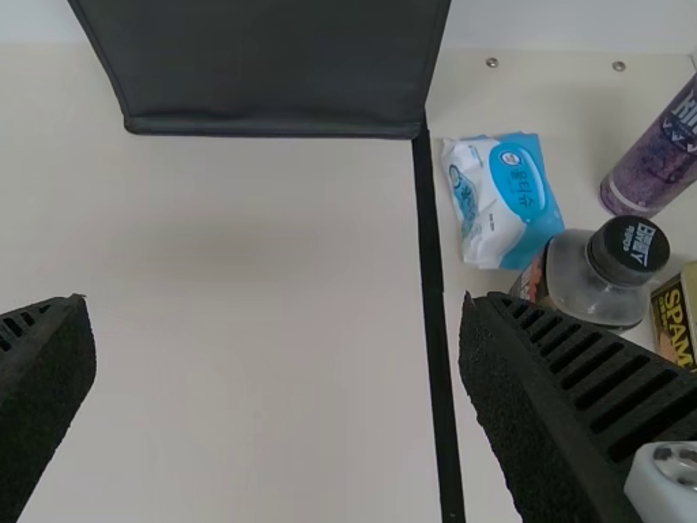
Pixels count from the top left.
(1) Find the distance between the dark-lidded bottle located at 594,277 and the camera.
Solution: 13.6 in
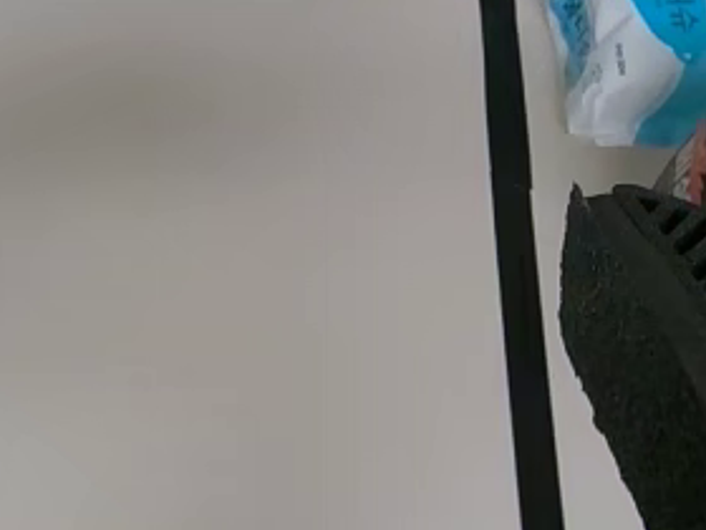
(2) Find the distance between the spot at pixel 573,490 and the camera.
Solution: 17.0 in
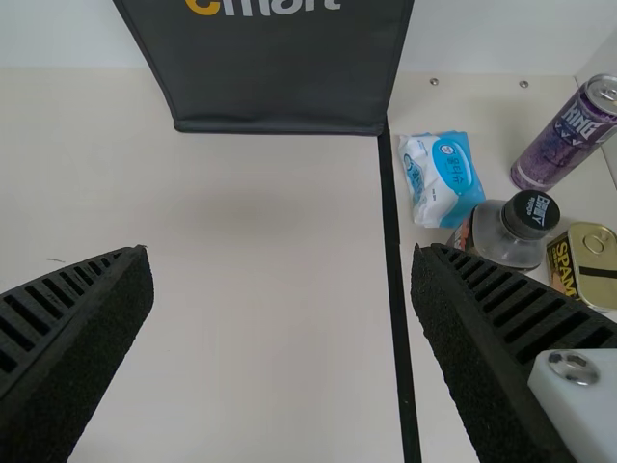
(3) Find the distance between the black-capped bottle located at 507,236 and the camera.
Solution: 13.2 in
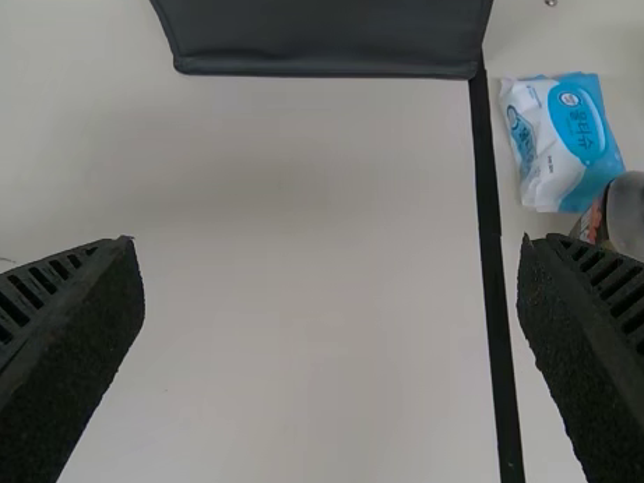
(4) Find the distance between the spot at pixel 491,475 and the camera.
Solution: 15.4 in
